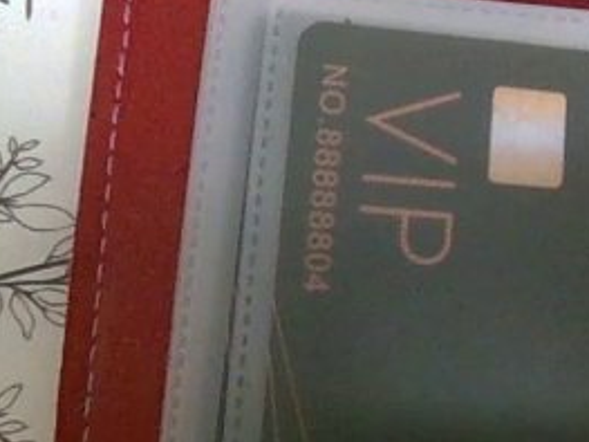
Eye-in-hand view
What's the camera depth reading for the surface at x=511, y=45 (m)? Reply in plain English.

It's about 0.096 m away.

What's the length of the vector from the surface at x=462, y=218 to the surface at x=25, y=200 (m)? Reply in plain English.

Close to 0.051 m.

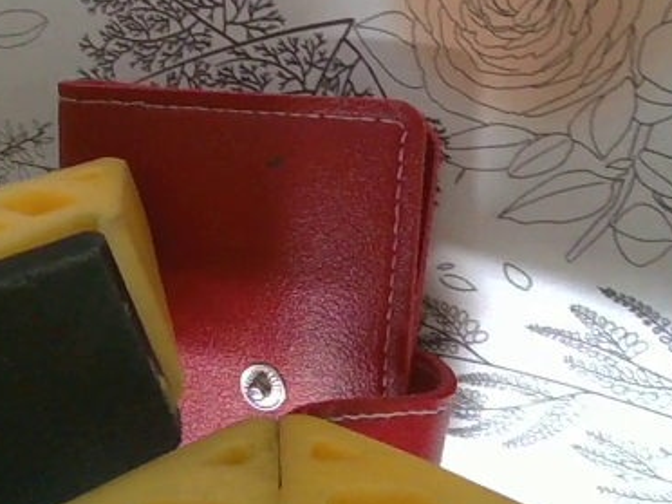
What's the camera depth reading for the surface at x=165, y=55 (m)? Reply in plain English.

It's about 0.138 m away.

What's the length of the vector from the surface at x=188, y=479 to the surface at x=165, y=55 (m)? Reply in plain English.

Close to 0.091 m.

